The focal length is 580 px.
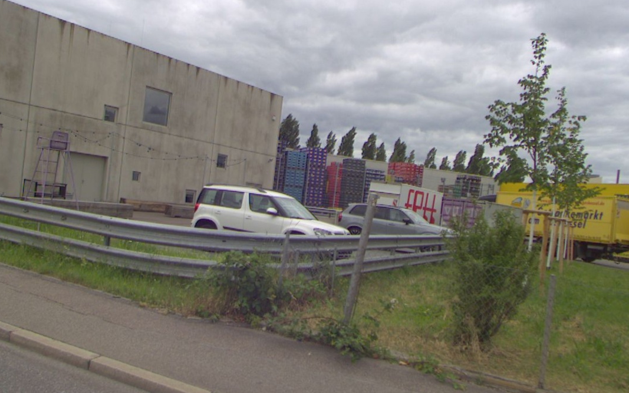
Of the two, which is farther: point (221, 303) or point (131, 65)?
point (131, 65)

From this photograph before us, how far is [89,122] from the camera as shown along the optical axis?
2510 cm

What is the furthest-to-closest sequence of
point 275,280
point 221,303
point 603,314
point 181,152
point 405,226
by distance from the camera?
point 181,152 > point 405,226 > point 603,314 > point 275,280 > point 221,303

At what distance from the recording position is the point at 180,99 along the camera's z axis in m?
29.4

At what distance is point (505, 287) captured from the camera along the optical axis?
23.8ft

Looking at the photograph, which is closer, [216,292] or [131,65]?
[216,292]

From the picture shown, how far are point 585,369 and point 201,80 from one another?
2646cm

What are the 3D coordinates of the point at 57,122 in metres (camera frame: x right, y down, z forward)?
(-10.89, -3.01, 23.77)

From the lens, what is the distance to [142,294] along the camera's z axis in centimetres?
722

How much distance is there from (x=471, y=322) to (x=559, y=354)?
1.38 m

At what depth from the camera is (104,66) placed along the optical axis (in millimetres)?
25467

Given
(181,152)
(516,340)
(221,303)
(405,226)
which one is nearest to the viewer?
(221,303)

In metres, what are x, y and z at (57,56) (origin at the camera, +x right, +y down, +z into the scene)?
(-10.76, -5.64, 23.55)

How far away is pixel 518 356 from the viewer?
24.1 ft

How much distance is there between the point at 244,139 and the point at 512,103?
22.5 m

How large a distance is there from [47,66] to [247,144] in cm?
1310

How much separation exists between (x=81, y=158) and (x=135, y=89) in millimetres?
4234

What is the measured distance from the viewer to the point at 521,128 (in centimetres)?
1234

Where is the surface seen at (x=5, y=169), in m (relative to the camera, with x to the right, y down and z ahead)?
(-12.26, -1.05, 22.07)

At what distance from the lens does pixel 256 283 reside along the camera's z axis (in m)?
6.85

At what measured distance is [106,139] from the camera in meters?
25.9

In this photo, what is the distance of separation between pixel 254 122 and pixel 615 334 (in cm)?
2720

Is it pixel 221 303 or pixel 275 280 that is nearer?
pixel 221 303
